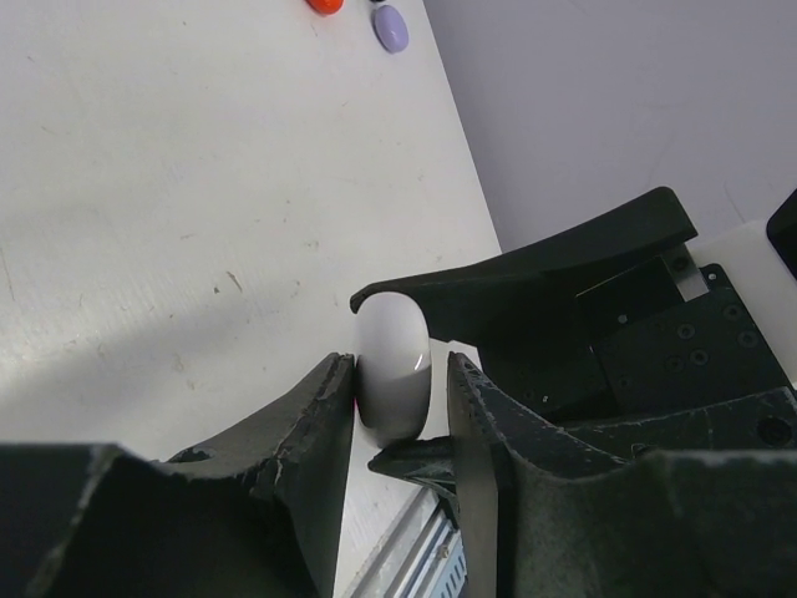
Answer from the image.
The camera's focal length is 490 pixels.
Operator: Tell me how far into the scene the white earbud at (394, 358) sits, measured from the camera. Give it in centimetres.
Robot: about 13.6 centimetres
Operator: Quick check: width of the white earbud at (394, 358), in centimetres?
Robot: about 2.1 centimetres
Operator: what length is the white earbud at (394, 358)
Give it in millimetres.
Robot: about 43 millimetres
